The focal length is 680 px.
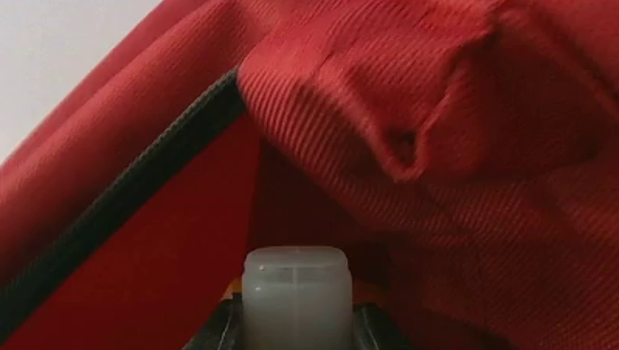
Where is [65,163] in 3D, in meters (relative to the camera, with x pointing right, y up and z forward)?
(-0.044, 0.002, 0.122)

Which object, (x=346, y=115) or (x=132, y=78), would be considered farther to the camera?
(x=132, y=78)

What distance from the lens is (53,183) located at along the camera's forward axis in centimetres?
12.2

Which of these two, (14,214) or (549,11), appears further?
(14,214)

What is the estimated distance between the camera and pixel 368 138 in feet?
0.29

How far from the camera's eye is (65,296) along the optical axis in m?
0.14

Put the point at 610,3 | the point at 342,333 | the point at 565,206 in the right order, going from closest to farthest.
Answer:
the point at 610,3 < the point at 565,206 < the point at 342,333

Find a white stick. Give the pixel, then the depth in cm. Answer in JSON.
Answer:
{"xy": [295, 282], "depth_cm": 12.9}

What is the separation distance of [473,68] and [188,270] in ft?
0.28

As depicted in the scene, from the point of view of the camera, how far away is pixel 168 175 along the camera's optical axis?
12.2 centimetres

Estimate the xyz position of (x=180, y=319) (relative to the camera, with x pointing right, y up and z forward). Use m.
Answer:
(-0.029, -0.032, 0.152)

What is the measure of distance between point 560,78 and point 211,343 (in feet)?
0.22

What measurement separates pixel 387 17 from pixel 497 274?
0.06 meters

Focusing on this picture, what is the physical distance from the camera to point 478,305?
0.435 feet

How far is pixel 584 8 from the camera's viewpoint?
0.267 feet

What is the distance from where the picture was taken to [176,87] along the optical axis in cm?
12.1

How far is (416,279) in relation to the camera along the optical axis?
141mm

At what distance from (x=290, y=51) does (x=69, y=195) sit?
0.05 m
